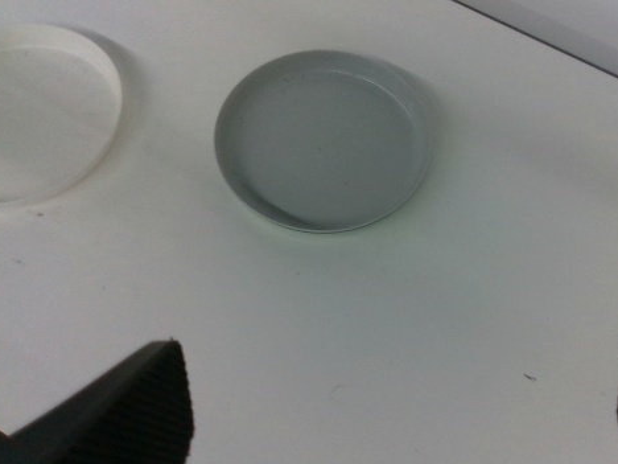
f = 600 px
how wide the grey bowl at (325,138) is?
Answer: 19 cm
Could you estimate how far the white bowl at (28,111) is from the camera?
Answer: 52 cm
Estimate depth: the grey bowl at (325,138).
Answer: 52 cm
